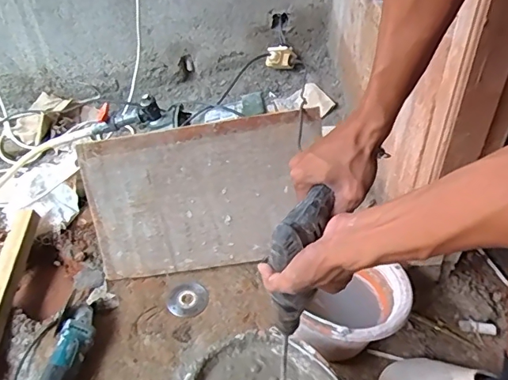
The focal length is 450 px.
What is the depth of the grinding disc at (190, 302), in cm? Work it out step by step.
Endpoints: (166, 300), (208, 300)
Actual size ≈ 9.8 cm
Size in the image = 208 − 166 = 42 px
Depth = focal length × actual size / size in the image = 450 × 9.8 / 42 = 105.0 cm
